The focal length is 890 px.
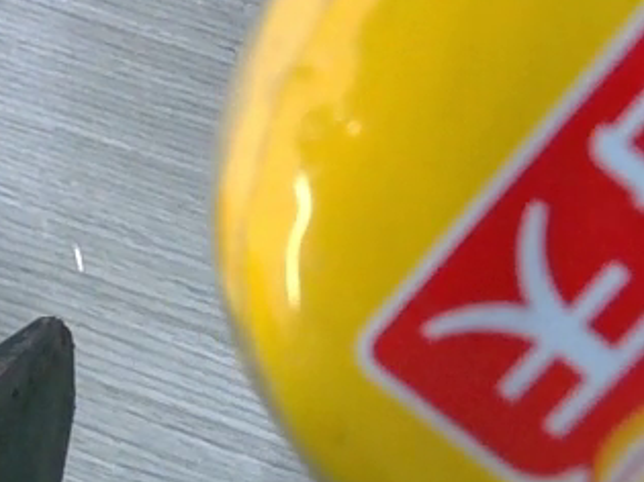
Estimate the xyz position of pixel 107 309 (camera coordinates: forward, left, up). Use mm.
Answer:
(237, 59, -19)

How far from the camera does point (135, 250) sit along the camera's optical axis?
0.762 ft

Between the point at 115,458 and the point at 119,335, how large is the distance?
3.8 centimetres

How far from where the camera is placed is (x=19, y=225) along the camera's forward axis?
0.233 m

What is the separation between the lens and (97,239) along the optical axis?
232mm

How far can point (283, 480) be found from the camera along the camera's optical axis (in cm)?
24.5

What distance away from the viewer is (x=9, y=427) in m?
0.109

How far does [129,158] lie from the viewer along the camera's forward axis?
0.226 metres

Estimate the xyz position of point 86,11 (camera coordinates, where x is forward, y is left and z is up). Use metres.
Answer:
(0.218, 0.059, 0.058)

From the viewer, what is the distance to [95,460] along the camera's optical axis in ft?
0.817

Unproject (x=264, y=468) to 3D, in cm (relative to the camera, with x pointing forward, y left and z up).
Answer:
(24.5, 1.6, -6.3)

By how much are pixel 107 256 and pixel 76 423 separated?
2.01 inches

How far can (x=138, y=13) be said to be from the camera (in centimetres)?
21.7

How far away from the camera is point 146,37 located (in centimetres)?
21.8
